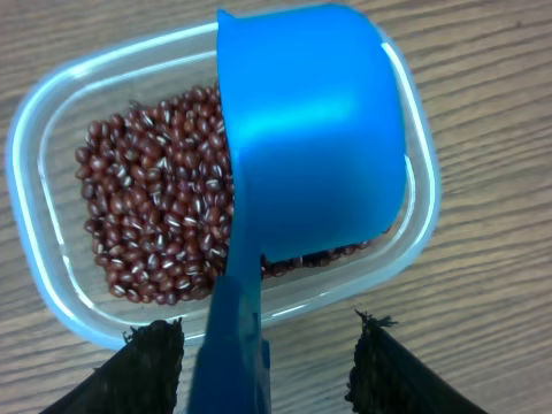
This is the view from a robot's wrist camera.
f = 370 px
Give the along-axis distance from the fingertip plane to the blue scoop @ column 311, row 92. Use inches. I'd say 1.3 in.
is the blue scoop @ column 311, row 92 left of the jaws no
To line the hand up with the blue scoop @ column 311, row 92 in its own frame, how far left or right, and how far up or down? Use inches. Go 0.4 in right and 2.2 in up.
